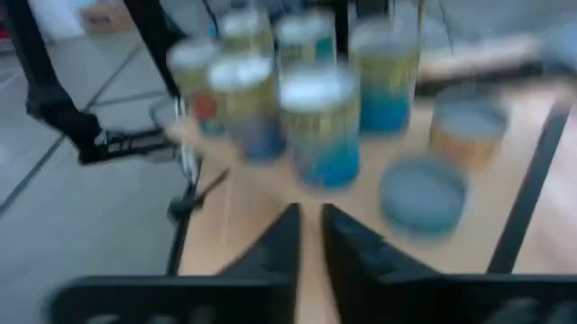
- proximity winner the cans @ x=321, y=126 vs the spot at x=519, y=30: cans @ x=321, y=126
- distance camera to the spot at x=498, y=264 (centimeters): 20.3
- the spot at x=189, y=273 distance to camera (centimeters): 40.4
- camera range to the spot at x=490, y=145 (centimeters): 25.8
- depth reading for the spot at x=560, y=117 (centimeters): 49.4
